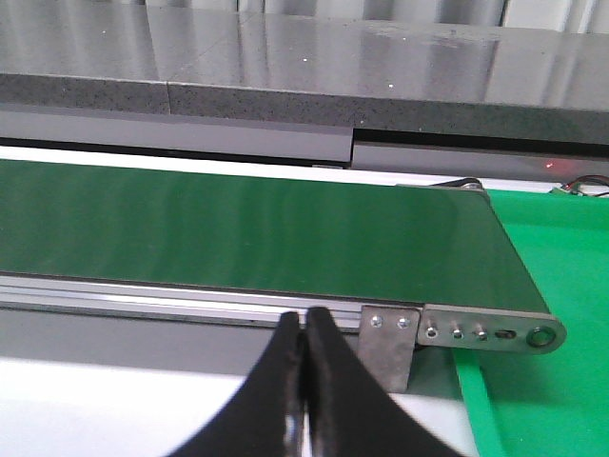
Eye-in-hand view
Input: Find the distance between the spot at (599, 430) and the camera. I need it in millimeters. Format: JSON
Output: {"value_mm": 281}
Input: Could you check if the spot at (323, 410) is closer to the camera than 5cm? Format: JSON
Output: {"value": false}
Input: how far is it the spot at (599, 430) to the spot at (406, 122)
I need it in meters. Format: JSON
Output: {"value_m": 0.357}
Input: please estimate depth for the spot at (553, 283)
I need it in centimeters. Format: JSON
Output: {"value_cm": 40.4}
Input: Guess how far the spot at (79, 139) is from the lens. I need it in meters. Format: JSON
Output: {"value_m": 0.591}
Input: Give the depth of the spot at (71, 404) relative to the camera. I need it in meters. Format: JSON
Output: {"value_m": 0.286}
